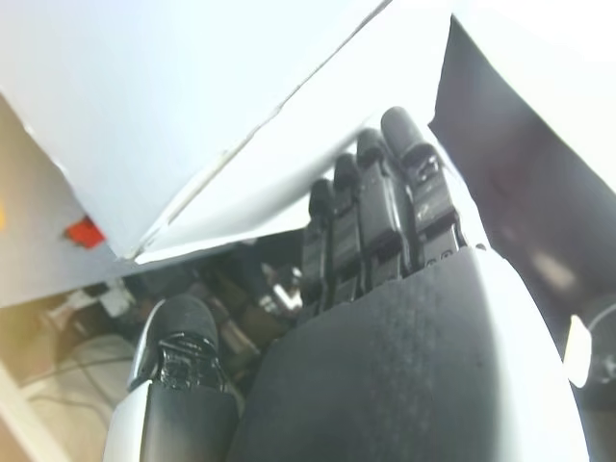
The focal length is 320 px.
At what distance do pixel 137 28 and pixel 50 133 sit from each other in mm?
51

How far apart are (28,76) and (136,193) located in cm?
6.4

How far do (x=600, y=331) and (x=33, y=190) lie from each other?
619 mm

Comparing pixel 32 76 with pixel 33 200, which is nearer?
pixel 32 76

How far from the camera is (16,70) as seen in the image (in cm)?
10.9

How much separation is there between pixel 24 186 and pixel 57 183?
0.081 ft

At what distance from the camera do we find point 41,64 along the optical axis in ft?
0.34

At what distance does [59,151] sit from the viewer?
0.11 m

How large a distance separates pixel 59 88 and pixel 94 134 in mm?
23

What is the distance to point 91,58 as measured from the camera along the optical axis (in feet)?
0.32

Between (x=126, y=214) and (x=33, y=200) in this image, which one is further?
(x=33, y=200)

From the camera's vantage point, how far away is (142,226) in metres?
0.10

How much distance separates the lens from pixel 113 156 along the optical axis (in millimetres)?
98

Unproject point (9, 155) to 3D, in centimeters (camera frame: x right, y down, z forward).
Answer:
(-23.0, -6.5, 22.1)

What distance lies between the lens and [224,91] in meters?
0.08

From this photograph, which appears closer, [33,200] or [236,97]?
[236,97]

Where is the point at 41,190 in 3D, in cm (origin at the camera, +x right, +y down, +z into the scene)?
(-24.8, -4.8, 26.8)

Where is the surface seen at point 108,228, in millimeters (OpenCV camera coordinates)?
(-73, -6, 104)

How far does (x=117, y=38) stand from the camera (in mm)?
92

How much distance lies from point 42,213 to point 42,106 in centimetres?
24.9

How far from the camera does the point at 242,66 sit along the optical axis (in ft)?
0.27
